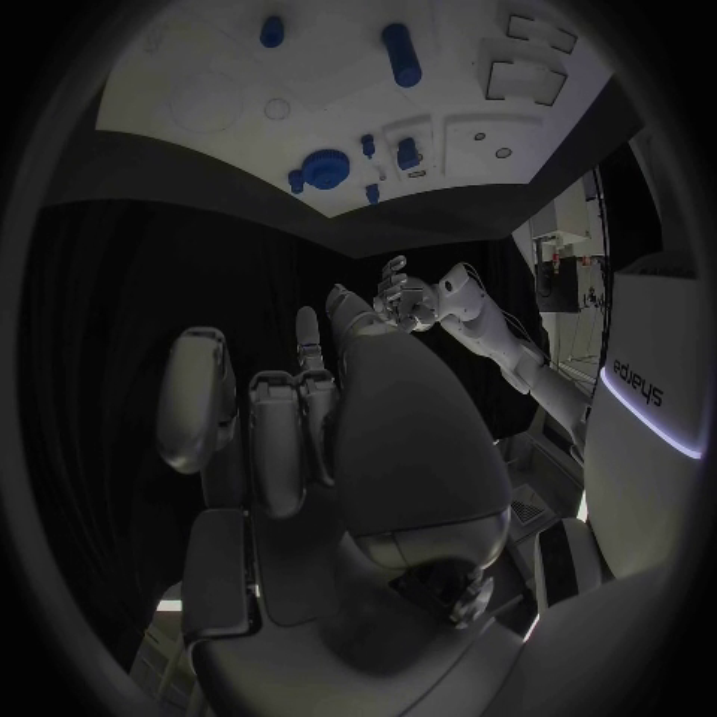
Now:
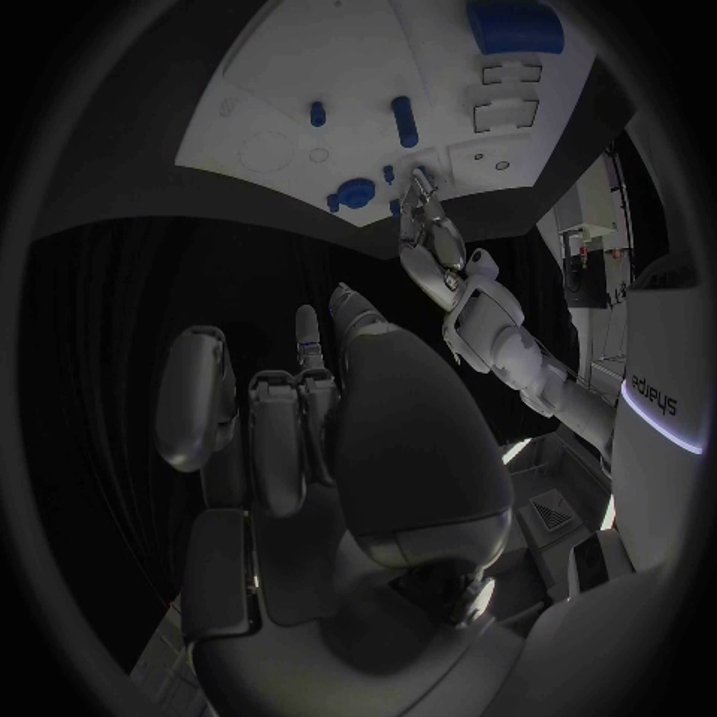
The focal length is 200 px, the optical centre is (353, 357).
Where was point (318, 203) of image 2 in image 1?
[278, 182]
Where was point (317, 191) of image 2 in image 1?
[275, 165]
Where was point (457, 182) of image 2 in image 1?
[448, 169]
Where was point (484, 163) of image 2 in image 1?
[484, 147]
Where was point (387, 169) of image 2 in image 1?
[366, 139]
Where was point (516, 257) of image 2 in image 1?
[490, 261]
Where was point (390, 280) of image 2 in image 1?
[360, 279]
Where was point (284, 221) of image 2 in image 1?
[238, 205]
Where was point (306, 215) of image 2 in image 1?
[265, 199]
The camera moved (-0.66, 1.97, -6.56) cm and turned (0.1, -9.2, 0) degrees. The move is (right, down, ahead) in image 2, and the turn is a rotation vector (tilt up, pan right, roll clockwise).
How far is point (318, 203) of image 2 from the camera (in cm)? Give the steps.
Match in image 1: (278, 182)
Lens distortion: too large to triangulate
Estimated depth ≈ 30.3 cm
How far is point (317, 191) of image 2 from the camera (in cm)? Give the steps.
Match in image 1: (275, 165)
Lens distortion: too large to triangulate
Estimated depth ≈ 26.9 cm
